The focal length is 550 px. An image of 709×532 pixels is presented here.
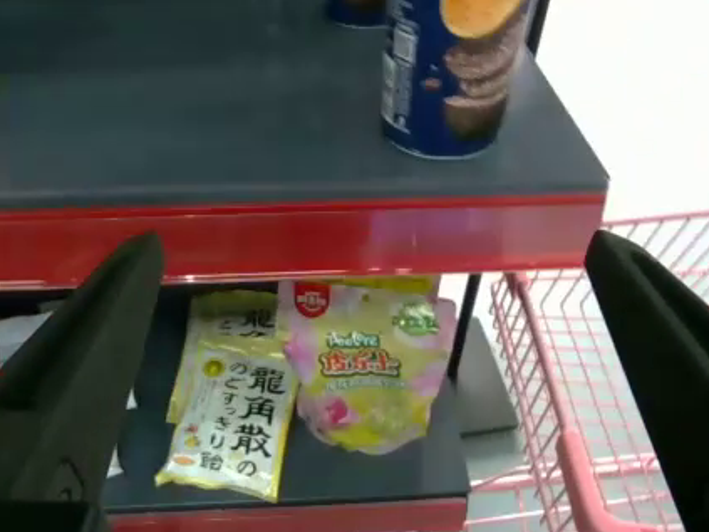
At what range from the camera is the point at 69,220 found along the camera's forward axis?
0.26 meters

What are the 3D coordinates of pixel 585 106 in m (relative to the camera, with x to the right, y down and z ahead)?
(0.911, -0.629, 2.208)

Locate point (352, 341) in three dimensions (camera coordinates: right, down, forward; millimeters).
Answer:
(-2, 74, 535)

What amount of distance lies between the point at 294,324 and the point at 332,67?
26.2cm

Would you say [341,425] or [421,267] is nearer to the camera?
[421,267]

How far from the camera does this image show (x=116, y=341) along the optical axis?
0.312 ft

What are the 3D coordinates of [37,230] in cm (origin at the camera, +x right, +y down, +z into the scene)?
(-15.6, -1.7, 26.2)

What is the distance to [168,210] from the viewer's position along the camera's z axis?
264mm

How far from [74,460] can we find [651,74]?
276.9 centimetres

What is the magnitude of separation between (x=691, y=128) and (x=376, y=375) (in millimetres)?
2114

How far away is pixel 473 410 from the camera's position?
3.896 feet

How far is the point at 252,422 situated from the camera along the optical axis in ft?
2.01

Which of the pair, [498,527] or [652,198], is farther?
[652,198]

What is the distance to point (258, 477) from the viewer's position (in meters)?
0.58

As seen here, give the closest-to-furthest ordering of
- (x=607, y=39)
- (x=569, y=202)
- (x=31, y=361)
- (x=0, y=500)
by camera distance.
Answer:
(x=0, y=500)
(x=31, y=361)
(x=569, y=202)
(x=607, y=39)

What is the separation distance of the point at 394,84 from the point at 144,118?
150mm

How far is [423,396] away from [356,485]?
127mm

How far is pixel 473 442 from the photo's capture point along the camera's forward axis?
3.845 ft

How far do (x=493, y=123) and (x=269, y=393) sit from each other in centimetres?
45.4

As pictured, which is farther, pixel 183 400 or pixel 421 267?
pixel 183 400

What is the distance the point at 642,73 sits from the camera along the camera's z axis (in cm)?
238.7

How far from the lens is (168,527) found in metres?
0.57

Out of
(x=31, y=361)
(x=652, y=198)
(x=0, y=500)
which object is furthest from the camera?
(x=652, y=198)
